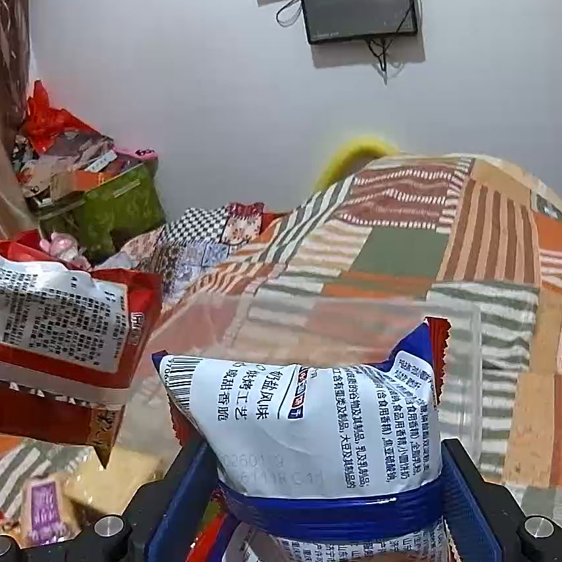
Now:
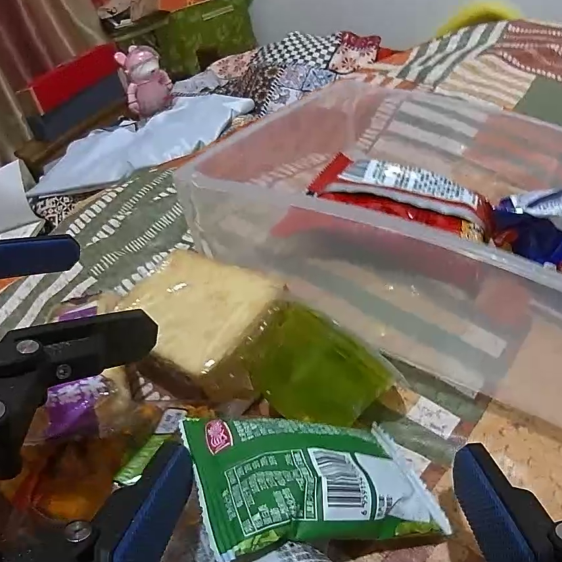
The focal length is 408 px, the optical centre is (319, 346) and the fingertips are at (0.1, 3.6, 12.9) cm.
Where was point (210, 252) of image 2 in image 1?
[119, 442]
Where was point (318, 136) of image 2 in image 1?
[195, 336]
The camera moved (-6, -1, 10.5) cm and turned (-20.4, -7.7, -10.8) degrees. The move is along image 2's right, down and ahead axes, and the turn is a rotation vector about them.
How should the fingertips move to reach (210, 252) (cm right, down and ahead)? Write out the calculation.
Match in image 1: (119, 442)
Lens distortion: too large to triangulate
Depth ≈ 19.1 cm
Right of the camera ≈ -5.4 cm
Down from the camera ≈ -4.6 cm
Offset = (right, down, depth) - fingertips = (-5.4, -4.6, 19.1) - (0.1, 3.6, 12.9) = (-5.5, -8.2, 6.2) cm
Is that point where the fingertips would close? no
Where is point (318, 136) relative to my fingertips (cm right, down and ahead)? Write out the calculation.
Match in image 1: (195, 336)
Lens distortion: too large to triangulate
Depth ≈ 23.7 cm
Right of the camera ≈ -0.1 cm
Down from the camera ≈ -13.5 cm
Offset = (right, down, depth) - fingertips = (-0.1, -13.5, 23.7) - (0.1, 3.6, 12.9) = (-0.2, -17.1, 10.8) cm
Is that point where the fingertips would close? no
